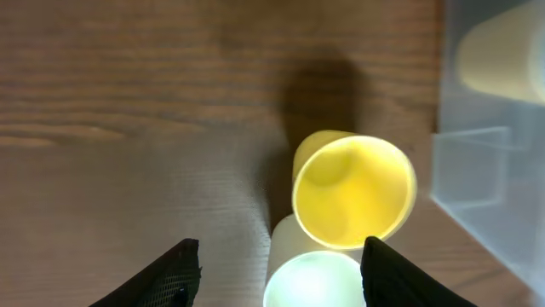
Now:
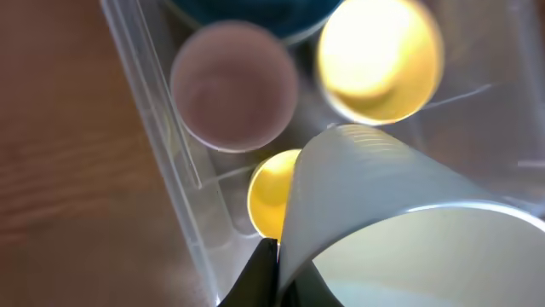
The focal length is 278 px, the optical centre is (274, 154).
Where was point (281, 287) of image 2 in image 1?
on the gripper
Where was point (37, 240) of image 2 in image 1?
[221, 140]
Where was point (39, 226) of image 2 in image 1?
[228, 126]
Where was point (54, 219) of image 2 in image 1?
[244, 123]
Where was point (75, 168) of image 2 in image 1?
[283, 73]
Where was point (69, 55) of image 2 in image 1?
out of view
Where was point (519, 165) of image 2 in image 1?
out of view
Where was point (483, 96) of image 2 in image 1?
out of view
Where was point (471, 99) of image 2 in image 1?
out of view
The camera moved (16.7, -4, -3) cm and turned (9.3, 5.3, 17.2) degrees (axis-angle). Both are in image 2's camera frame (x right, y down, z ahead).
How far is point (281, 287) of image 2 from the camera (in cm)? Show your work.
Match in image 1: it moves with the camera, so can't triangulate
Estimated depth ≈ 6.2 cm
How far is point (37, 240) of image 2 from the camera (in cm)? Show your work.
Match in image 1: (221, 140)
Lens distortion: small
With the camera's turn undone = (221, 140) rotated by (-9.3, -5.3, -17.2) degrees = (198, 206)
Disparity in x = 198 - 37 = 161 px
Pixels from centre = 198 - 274 = -76 px
Depth = (focal length × move right - pixels from centre × move ahead) / disparity = (278 × 16.7 - (-76) × (-3)) / 161 = (4642.6 - 228) / 161 = 4414.6 / 161 = 27.4 cm
